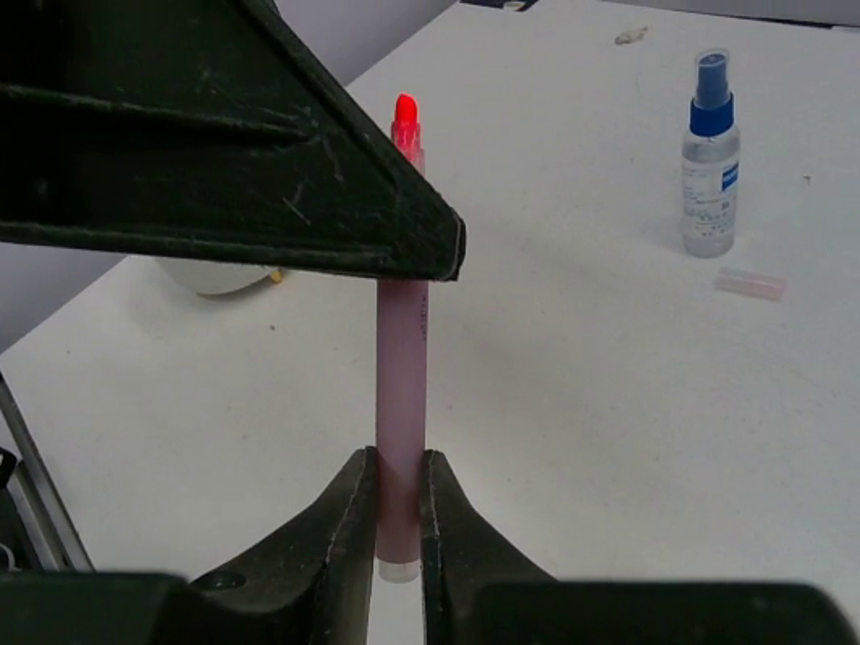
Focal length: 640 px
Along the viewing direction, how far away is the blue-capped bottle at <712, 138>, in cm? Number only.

35.4

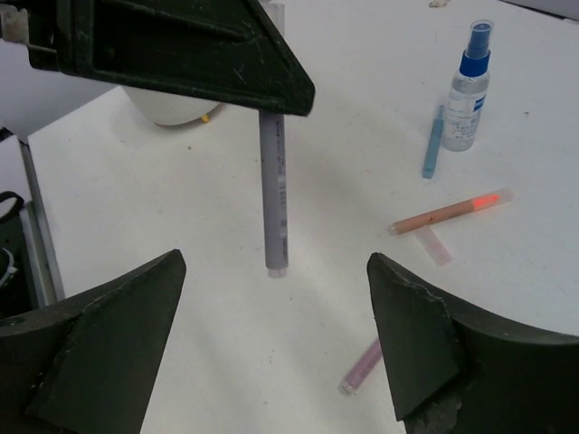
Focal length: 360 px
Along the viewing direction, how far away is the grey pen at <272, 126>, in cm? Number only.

14.5

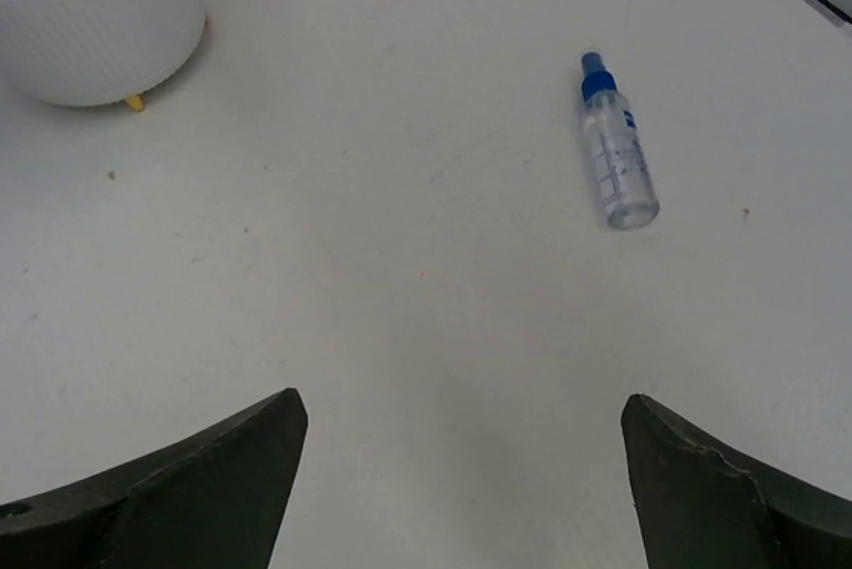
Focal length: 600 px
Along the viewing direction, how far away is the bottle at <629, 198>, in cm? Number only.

34.4

